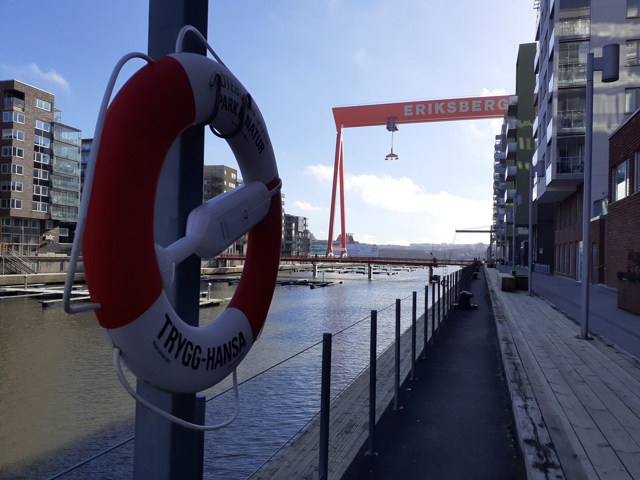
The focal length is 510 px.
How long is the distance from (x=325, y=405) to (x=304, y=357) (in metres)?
10.7

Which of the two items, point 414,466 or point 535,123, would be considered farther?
point 535,123

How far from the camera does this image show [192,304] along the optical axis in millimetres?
2031

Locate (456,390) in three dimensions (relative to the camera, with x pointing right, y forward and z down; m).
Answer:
(1.56, 5.79, 1.72)

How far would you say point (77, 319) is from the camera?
2194 cm

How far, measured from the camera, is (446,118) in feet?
166

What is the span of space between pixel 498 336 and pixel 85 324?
17.4 metres

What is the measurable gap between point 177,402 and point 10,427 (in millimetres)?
9508

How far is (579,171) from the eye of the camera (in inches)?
909

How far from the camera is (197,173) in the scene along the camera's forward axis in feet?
6.73

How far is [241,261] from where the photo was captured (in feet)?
245

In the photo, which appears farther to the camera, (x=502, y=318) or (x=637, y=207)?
(x=637, y=207)

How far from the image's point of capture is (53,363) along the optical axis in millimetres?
13844

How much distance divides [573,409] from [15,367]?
14206mm

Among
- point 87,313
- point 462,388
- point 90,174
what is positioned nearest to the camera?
point 90,174

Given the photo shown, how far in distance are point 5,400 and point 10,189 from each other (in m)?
39.4

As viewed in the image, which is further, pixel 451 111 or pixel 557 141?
pixel 451 111

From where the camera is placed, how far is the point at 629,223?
607 inches

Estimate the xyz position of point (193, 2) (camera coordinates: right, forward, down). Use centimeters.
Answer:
(-51, 205, -96)

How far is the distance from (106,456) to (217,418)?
180 cm

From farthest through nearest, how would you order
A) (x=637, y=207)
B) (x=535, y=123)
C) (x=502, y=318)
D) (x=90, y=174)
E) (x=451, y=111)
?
(x=451, y=111) → (x=535, y=123) → (x=637, y=207) → (x=502, y=318) → (x=90, y=174)

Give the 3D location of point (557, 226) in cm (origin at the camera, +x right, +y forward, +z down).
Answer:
(1532, 3262, -90)

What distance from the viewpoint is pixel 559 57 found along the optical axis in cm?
2355
